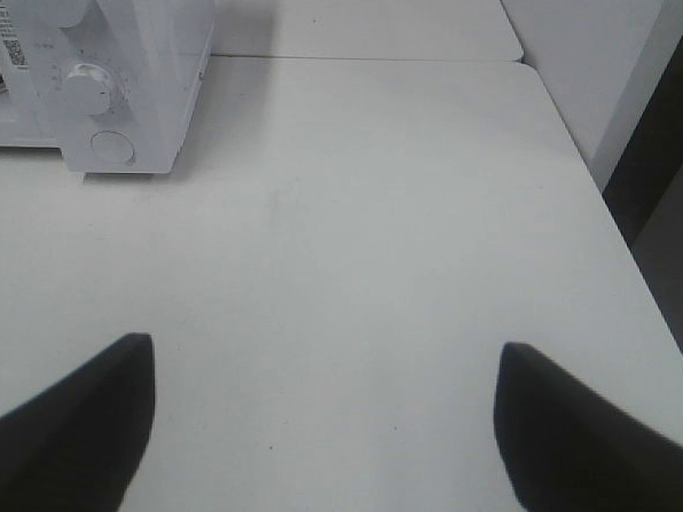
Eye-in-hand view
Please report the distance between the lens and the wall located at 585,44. 0.581 meters.
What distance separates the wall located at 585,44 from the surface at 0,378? 0.594 meters.
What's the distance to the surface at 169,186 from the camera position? 0.527 meters.
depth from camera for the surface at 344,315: 0.435 meters.
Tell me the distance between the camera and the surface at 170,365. 0.403 meters.
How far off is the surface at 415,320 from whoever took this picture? 0.434 meters.
